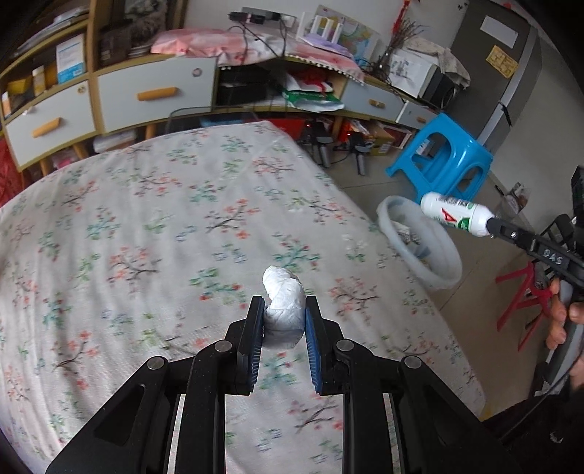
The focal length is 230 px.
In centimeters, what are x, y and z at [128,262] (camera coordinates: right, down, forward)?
(-14.5, 1.5, 17.0)

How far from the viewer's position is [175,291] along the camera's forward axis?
170mm

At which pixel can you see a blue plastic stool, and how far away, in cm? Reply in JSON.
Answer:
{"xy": [442, 153], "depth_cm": 92.2}

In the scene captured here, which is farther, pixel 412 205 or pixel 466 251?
pixel 466 251

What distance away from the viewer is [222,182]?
25.4 centimetres

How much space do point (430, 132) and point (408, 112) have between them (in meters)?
0.36

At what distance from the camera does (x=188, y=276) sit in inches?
7.10

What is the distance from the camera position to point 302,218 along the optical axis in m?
0.25

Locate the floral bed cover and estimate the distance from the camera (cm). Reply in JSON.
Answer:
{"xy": [146, 219], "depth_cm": 20.0}

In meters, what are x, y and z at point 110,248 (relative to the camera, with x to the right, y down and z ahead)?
(-0.172, 0.002, 0.171)

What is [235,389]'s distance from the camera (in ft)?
0.20

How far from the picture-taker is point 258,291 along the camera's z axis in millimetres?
189

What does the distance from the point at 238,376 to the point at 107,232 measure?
213 mm

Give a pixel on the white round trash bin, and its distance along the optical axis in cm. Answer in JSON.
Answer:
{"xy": [444, 281], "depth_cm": 25.2}

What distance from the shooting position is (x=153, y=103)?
18.73 inches

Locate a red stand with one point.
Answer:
(526, 292)

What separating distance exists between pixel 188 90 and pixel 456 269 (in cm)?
79.9

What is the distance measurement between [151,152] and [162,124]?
1.585ft

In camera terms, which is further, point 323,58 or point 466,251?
point 466,251

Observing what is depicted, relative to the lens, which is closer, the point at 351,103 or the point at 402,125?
the point at 351,103

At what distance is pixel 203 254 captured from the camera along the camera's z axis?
0.20 m

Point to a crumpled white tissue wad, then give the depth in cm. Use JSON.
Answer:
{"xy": [285, 310], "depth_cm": 10.7}
